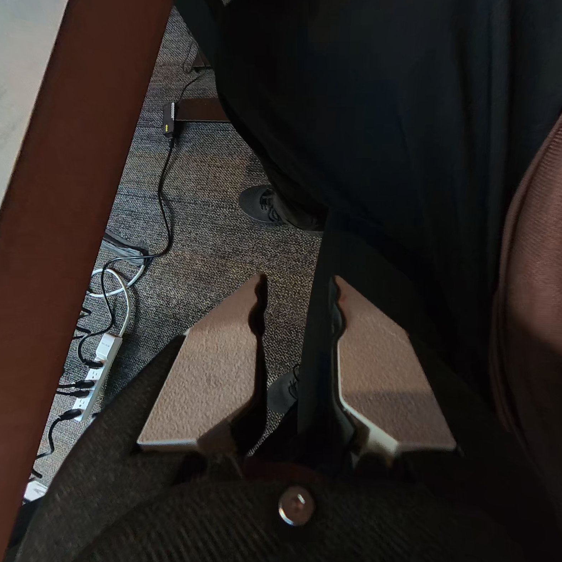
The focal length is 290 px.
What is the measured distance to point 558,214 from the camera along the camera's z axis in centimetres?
9.9

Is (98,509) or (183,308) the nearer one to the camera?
(98,509)

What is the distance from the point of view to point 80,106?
0.355 ft

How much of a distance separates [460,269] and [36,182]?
7.52 inches

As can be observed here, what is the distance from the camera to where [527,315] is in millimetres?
108

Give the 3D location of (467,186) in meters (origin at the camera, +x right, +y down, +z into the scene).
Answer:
(0.099, -0.049, 0.150)

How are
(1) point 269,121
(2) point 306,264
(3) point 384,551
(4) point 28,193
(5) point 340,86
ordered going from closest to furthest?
(3) point 384,551 → (4) point 28,193 → (5) point 340,86 → (1) point 269,121 → (2) point 306,264

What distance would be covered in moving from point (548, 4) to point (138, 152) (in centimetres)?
118.2

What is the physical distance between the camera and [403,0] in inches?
6.27

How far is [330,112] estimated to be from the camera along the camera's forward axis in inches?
7.48

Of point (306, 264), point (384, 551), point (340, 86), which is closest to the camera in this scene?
point (384, 551)

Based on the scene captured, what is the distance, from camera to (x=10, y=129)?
99 mm

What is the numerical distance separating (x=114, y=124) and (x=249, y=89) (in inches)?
5.28

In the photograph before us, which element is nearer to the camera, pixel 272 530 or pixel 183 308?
pixel 272 530

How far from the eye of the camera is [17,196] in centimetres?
9.6

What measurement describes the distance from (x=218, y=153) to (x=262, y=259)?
39.3 centimetres

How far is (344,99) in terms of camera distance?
0.18 meters

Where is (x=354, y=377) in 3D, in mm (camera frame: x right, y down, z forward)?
(20, 27, 76)

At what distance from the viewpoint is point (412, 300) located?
193 millimetres

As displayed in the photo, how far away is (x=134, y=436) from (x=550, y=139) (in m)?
0.18

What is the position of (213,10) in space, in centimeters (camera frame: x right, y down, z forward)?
(-12.9, -53.0, 62.9)

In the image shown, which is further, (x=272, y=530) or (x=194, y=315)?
(x=194, y=315)

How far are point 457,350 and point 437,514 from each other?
0.15 m
